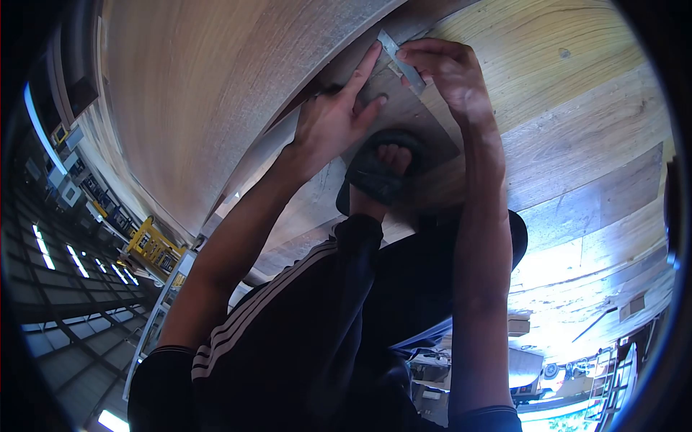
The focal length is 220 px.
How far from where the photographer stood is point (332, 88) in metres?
0.315

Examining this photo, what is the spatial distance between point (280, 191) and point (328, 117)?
12.3 centimetres

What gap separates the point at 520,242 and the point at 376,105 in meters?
0.375

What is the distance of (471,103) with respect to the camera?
0.193 m

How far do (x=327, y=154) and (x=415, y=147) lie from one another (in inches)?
6.39

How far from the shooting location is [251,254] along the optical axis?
324 millimetres

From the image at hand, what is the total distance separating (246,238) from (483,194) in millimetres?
325

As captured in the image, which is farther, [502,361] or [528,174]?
[528,174]

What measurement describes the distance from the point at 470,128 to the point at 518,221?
0.827ft

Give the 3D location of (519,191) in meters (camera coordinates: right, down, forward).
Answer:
(0.362, -0.045, 0.350)

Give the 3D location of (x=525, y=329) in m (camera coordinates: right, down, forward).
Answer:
(1.018, 0.651, 0.793)

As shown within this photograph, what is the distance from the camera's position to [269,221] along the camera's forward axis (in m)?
0.322

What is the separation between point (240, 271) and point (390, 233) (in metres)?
0.426

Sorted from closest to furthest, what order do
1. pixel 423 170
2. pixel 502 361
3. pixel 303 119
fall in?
pixel 502 361 < pixel 303 119 < pixel 423 170

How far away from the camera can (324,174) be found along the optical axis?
1.742ft

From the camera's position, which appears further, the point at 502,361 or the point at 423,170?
the point at 423,170

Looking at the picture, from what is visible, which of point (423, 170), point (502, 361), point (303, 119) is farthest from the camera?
point (423, 170)

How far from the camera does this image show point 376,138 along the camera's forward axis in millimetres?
381

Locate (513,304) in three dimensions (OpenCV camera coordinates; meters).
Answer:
(0.788, 0.426, 0.738)

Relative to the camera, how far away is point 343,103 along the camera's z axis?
0.872 feet

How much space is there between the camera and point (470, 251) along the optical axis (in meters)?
0.263

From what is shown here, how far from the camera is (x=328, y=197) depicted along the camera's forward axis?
59.2 cm
